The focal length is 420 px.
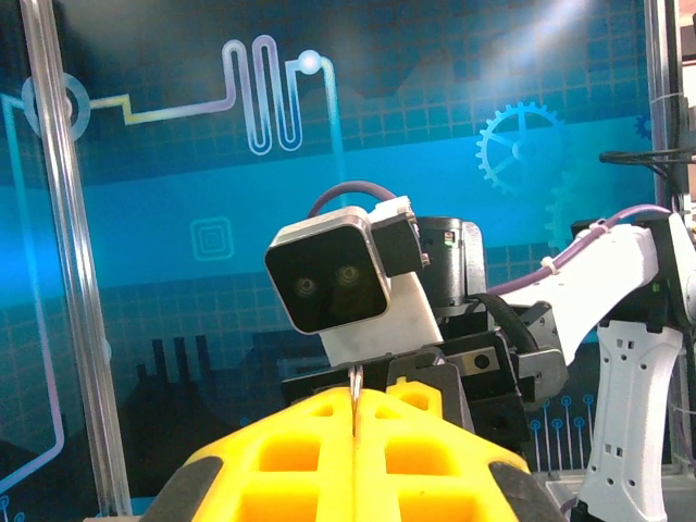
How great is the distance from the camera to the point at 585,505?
0.420 m

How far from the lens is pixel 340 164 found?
0.727m

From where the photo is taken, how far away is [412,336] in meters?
0.178

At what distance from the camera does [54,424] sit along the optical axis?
708 millimetres

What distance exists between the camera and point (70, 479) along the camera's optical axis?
0.728 meters

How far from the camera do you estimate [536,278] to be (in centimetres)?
35.0

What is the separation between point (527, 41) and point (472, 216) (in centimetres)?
29.6

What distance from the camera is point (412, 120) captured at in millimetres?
710

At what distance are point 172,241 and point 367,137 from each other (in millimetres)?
396

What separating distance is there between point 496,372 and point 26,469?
2.583ft

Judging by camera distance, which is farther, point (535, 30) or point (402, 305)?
point (535, 30)

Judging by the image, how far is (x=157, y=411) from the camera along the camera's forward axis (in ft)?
2.635

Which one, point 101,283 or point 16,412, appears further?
point 101,283

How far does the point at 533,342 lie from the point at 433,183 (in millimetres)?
487

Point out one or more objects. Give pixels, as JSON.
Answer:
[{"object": "keyring", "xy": [356, 394]}]

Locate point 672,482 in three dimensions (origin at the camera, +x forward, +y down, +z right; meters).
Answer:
(0.668, 0.353, 0.516)

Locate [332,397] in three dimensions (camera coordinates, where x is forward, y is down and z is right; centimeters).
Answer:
(8.5, 2.8, -0.3)
